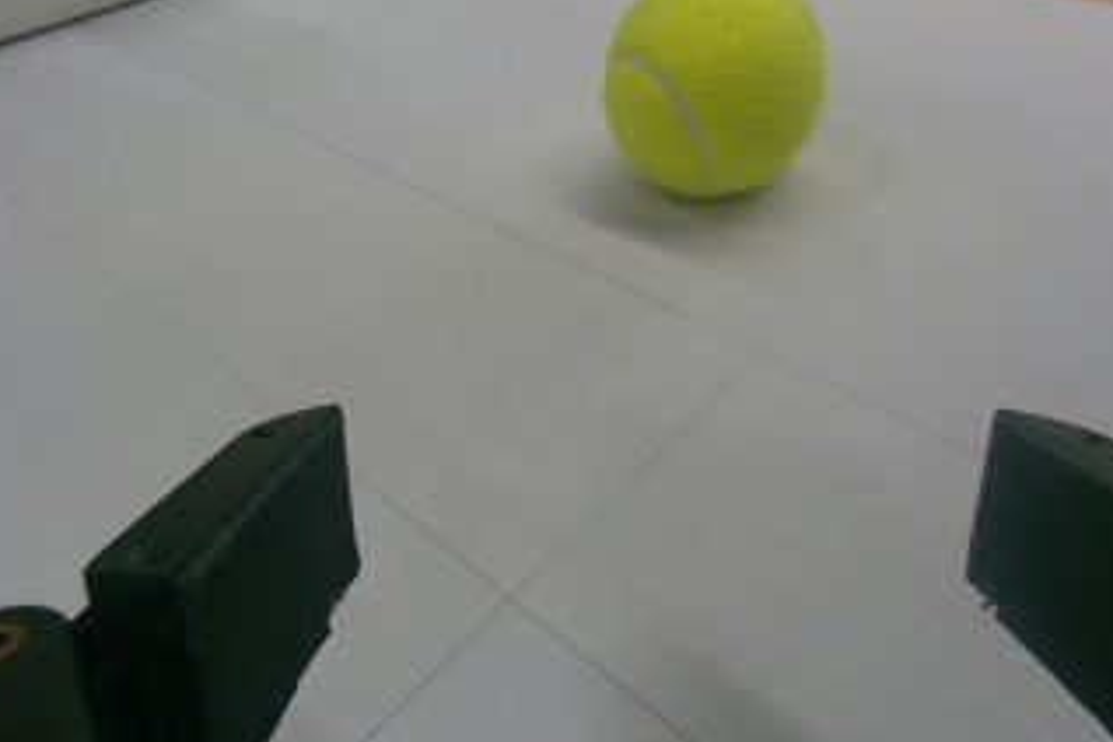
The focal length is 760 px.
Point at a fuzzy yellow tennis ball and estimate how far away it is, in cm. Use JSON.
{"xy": [712, 92], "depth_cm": 20.5}
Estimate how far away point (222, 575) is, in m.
0.07
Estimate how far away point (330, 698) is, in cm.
13.8
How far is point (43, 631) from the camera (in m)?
0.06
